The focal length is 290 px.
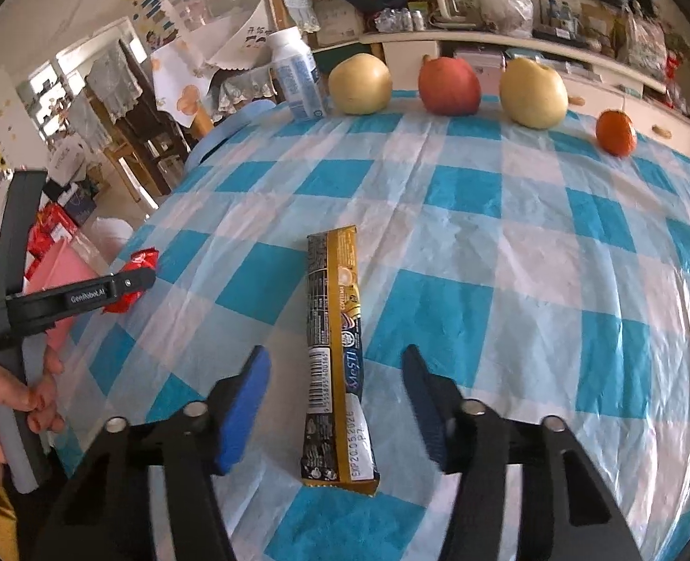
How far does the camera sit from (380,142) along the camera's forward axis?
259 millimetres

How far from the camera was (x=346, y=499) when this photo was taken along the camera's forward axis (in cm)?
9.8

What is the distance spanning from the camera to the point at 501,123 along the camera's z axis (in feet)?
0.791

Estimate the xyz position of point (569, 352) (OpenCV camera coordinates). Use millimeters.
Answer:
(111, 36, 109)

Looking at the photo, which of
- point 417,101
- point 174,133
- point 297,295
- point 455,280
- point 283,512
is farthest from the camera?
point 174,133

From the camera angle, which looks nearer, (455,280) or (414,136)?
(455,280)

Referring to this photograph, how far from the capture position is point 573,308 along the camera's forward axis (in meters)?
0.120

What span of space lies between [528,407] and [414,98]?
36.5cm

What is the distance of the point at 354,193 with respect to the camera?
21.8 centimetres

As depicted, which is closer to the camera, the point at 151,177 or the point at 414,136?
the point at 414,136

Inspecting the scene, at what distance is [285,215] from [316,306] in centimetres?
10.6

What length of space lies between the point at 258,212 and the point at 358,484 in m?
0.212

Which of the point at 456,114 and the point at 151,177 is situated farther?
the point at 151,177

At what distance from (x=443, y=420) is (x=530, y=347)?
0.078 metres

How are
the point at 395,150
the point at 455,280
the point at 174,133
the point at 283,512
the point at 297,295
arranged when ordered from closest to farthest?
the point at 283,512
the point at 455,280
the point at 297,295
the point at 395,150
the point at 174,133

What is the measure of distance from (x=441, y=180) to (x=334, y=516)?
223mm

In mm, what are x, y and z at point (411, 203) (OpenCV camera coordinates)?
(47, -54, 195)

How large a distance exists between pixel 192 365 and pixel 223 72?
1.507 meters

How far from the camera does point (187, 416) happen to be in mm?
67

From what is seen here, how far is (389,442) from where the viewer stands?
11.1 cm

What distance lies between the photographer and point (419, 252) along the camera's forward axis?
168mm

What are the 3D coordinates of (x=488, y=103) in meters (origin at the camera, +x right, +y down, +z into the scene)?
(0.177, -0.215, 0.275)

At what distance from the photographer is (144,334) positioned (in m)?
0.184
